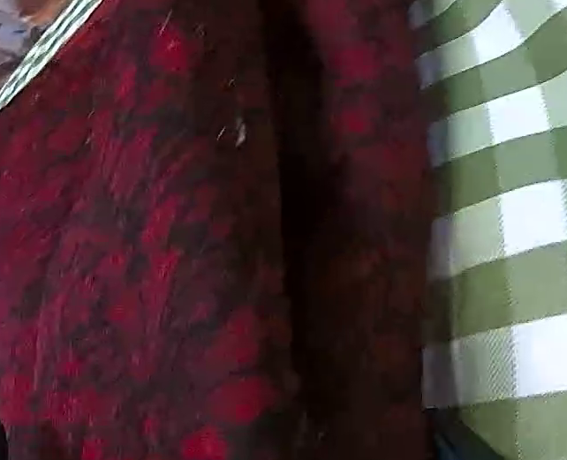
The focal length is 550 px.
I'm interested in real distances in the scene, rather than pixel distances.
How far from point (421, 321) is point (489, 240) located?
2.4 cm

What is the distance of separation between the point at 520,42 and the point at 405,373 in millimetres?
86

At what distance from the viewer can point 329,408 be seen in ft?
0.341

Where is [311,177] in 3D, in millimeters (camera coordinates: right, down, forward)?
(6, -12, 123)

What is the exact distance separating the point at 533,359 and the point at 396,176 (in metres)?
0.047

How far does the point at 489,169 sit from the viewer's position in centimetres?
12.0

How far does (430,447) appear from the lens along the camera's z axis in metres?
0.097

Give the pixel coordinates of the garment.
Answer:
[138, 259]

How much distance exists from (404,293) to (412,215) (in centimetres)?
1.7

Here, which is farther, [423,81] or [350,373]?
[423,81]

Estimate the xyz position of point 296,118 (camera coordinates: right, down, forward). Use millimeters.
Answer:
(3, -27, 130)

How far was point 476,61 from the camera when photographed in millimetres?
134

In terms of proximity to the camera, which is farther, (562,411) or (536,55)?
(536,55)

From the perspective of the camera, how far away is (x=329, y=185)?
0.120 metres

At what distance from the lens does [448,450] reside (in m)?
0.094

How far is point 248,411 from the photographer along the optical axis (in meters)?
0.086

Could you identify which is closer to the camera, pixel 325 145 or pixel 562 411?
pixel 562 411

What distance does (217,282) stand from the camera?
0.093 metres
